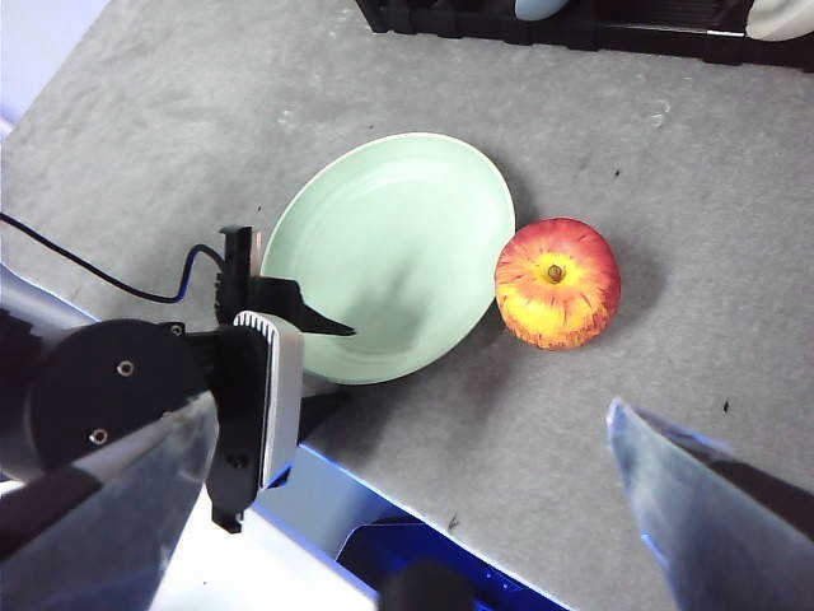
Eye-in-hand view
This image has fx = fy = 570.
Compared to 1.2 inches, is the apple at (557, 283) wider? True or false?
True.

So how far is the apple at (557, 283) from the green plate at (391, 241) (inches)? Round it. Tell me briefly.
About 7 inches, straight-line.

